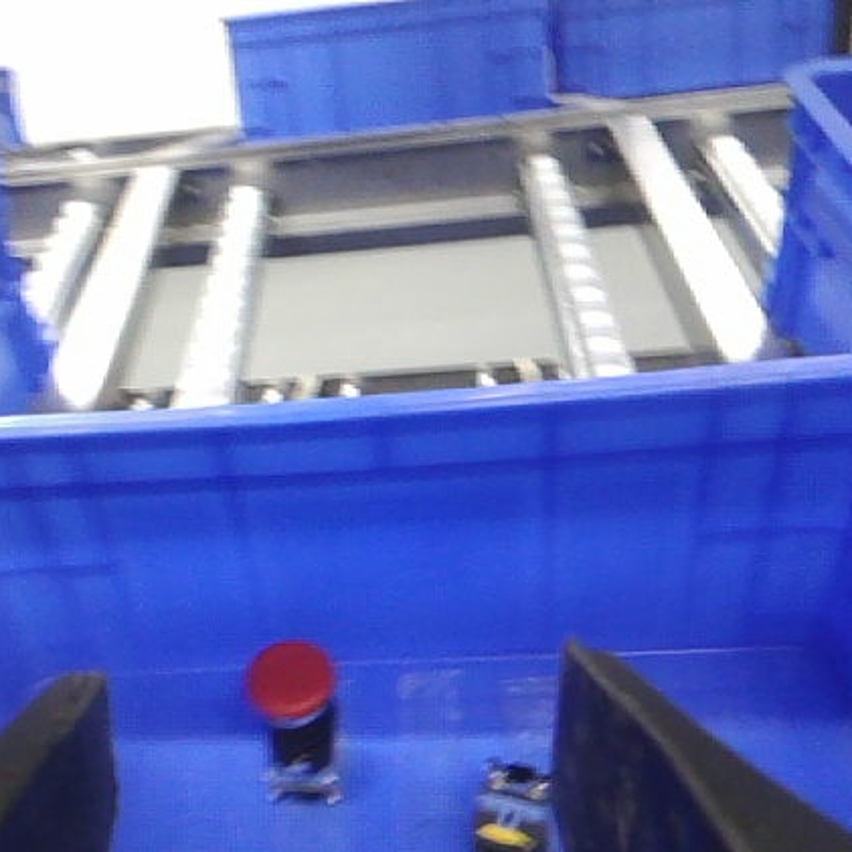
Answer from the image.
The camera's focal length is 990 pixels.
Input: Right or left: which way would the blue crate located at x=747, y=527 need to move to be horizontally centred in the frame?
(A) left (B) right
Output: A
Input: In the wrist camera image, does the red button need to be moved right or left to be at the blue crate located at x=747, y=527?
(A) left (B) right
Output: B
Input: In the camera image, is the blue crate located at x=747, y=527 up or down from the red button?
(A) down (B) up
Output: B
